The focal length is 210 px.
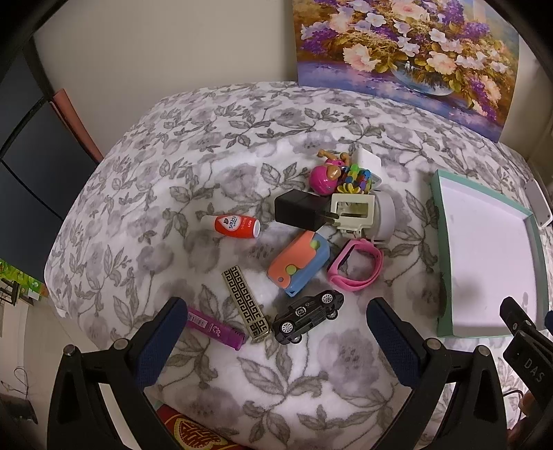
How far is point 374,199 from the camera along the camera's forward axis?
0.676 ft

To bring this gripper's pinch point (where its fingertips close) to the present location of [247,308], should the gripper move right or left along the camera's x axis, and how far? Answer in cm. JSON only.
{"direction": "left", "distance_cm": 2.7}

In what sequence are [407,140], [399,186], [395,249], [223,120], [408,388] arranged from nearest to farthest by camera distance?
1. [408,388]
2. [395,249]
3. [399,186]
4. [407,140]
5. [223,120]

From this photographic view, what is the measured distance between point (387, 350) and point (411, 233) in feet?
0.651

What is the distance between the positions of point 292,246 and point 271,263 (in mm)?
34

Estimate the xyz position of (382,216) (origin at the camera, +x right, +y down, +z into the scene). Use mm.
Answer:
(109, -22, 196)

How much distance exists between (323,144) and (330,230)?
0.159 m

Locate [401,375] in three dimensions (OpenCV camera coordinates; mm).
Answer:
(53, 58, 64)

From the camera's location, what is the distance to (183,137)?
1.255ft

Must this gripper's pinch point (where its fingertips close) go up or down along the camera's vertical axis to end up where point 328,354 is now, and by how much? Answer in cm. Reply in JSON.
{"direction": "down", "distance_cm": 8.0}

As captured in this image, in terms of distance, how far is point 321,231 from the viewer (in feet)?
0.802

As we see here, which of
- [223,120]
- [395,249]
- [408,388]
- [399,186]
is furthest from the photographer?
[223,120]

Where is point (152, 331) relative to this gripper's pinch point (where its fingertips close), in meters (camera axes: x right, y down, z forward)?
(-0.051, 0.005, -0.058)

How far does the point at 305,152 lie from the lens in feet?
1.017

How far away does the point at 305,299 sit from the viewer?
0.188 m

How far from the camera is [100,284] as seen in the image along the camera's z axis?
0.250 metres

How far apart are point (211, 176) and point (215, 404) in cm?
30.5

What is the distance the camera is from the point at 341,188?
24.3cm

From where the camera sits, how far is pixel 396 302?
0.640ft

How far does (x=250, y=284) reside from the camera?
0.227 metres

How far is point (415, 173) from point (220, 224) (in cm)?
29.6

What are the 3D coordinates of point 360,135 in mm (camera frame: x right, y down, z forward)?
(146, -176, 315)

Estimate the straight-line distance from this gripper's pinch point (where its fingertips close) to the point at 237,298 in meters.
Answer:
0.089

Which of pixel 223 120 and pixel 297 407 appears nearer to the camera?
pixel 297 407

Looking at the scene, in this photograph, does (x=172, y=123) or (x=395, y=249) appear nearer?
(x=395, y=249)

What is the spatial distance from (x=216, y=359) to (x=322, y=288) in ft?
0.450

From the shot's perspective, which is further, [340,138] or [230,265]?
[340,138]
